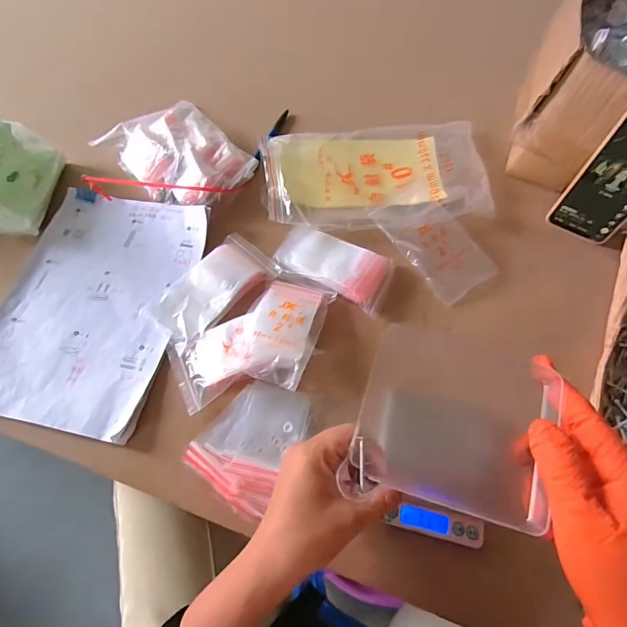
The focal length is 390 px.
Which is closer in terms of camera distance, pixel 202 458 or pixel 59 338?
pixel 202 458

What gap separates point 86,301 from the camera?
1.520ft

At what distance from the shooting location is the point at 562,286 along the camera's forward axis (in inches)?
18.57

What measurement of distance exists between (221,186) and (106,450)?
0.334 meters

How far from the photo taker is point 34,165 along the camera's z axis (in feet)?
1.718

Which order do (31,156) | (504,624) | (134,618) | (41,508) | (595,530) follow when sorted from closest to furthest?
(595,530), (504,624), (134,618), (31,156), (41,508)

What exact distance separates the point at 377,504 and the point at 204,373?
0.745 feet

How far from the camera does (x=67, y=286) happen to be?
1.555 ft

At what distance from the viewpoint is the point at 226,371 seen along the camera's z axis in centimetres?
41.7

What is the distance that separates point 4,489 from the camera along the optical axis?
107.8 centimetres

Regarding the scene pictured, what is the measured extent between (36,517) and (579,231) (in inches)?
57.91

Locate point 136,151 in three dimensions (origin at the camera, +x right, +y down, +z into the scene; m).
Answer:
(-0.238, -0.217, 0.522)

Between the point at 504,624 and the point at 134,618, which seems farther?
the point at 134,618

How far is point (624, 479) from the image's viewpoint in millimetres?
235

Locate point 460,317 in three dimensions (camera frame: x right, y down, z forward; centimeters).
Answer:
(17.7, 0.5, 46.9)

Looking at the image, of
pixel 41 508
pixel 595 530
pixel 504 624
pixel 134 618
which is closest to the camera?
pixel 595 530

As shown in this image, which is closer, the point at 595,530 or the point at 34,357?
the point at 595,530

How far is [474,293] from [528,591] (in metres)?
0.297

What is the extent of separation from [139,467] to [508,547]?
0.357 meters

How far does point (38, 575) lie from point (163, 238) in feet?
3.893

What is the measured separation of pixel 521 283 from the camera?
1.549ft

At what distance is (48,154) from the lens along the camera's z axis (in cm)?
52.3

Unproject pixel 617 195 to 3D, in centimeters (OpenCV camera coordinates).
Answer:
(35.6, -13.8, 45.7)
